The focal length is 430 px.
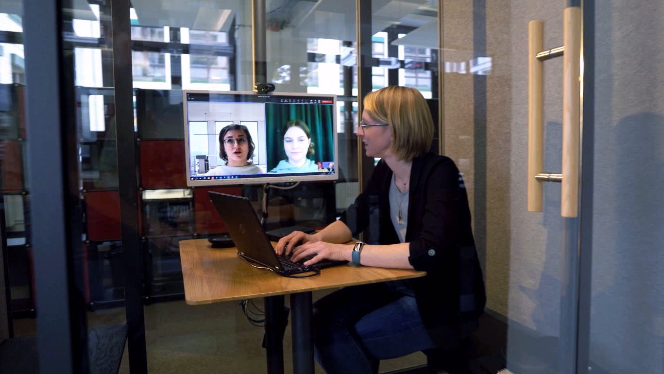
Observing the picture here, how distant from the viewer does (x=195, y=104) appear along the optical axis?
1590 mm

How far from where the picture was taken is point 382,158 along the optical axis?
1527mm

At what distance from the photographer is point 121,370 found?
4.69ft

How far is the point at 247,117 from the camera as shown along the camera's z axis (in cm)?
166

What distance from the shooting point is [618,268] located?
1.20m

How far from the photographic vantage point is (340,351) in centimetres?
132

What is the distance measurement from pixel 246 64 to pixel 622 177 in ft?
5.23

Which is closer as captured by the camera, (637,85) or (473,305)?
(637,85)

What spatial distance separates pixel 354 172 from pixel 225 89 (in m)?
0.71

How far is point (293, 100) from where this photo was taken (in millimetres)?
1716

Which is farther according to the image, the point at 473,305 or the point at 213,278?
the point at 473,305

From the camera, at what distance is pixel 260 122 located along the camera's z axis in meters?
1.69

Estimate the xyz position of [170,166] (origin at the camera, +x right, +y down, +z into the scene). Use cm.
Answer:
(-74, -10, 197)

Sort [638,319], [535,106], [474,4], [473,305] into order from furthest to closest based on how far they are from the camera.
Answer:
[474,4], [473,305], [638,319], [535,106]

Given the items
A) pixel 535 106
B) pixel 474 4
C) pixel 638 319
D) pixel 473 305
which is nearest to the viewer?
pixel 535 106

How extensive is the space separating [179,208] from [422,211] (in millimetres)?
1279

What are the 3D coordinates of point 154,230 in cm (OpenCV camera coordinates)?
(-85, 21, 209)

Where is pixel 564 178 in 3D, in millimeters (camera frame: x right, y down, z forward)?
(539, -19, 992)

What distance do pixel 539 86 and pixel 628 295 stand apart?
670 mm

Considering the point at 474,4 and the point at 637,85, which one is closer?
the point at 637,85

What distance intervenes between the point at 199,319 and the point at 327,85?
1287 millimetres

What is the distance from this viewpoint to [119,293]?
139cm

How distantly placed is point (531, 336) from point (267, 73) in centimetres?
155
